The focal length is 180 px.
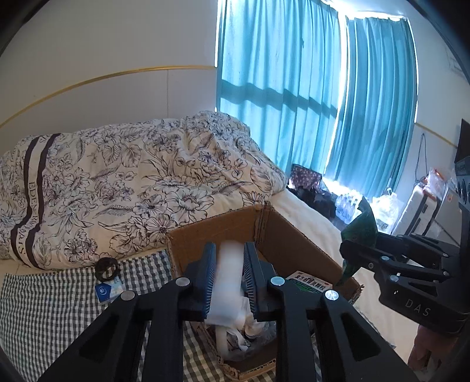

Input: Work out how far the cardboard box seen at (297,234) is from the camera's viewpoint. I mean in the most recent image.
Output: Approx. 12.7 inches.
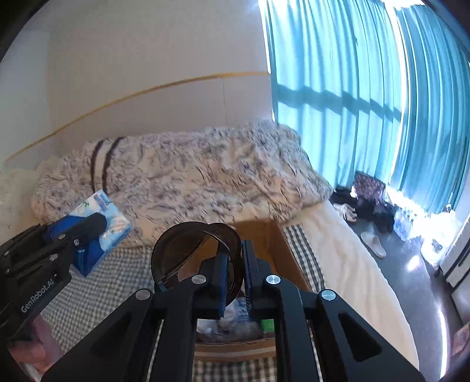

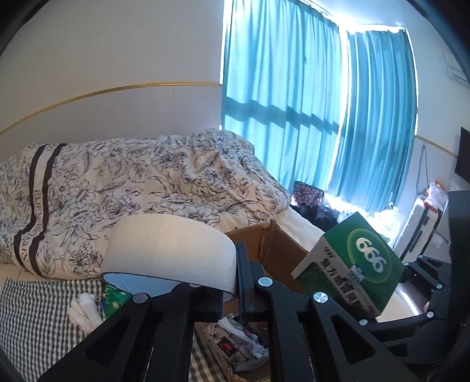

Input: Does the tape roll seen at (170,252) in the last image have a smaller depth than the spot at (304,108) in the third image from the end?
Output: Yes.
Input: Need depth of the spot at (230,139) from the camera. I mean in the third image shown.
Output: Approx. 32.4 inches.
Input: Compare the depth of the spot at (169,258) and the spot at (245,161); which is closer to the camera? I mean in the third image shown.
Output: The spot at (169,258).
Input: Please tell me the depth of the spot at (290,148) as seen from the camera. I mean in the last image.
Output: Approx. 64.2 inches.
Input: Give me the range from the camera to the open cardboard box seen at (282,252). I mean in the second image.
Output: Approx. 15.1 inches.
